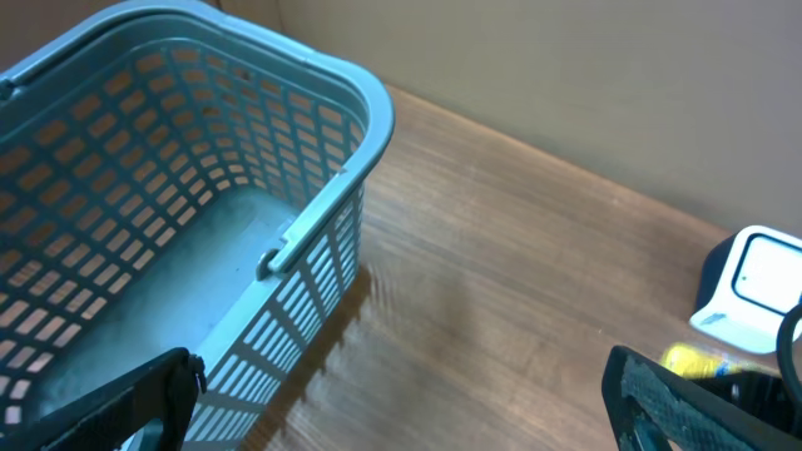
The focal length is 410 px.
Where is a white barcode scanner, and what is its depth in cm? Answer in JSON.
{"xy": [749, 283], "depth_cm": 45.7}
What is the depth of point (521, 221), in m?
0.584
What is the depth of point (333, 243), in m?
0.348
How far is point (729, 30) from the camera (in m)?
0.411
